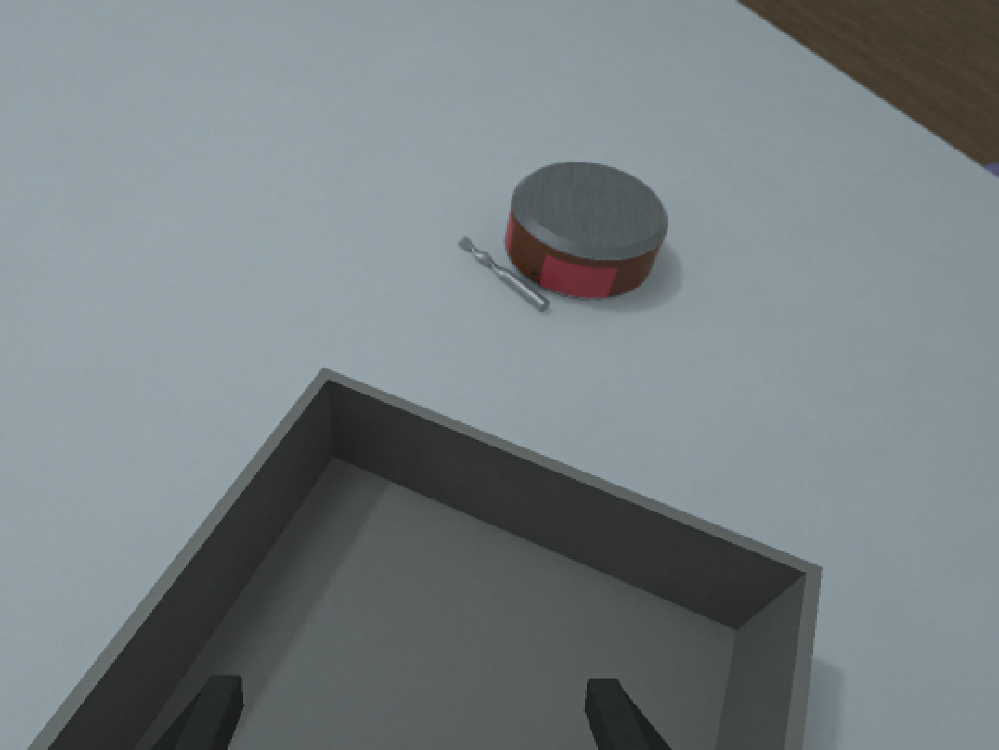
Compared with the fingertips, the can sits off to the side by 8.6 centimeters to the right.
Compared with the fingertips, the drill bit sits off to the side by 4.8 centimeters to the right.
Compared with the fingertips, the surface at (361, 440) sits off to the side by 2.3 centimeters to the left.
Compared with the fingertips, the bin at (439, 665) sits off to the side by 0.8 centimeters to the right.
Compared with the fingertips, the surface at (804, 606) sits off to the side by 12.0 centimeters to the right.
The gripper's remaining advance to be level with the drill bit is 23.9 centimeters.
In tool coordinates, the vertical delta from the gripper's pointing axis to the can is 10.8 centimeters up.
